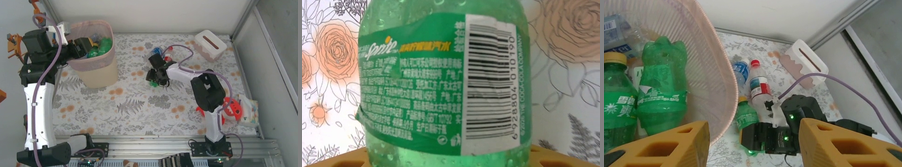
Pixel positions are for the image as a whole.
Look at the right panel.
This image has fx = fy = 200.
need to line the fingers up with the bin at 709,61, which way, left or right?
left

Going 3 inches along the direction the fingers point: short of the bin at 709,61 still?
yes

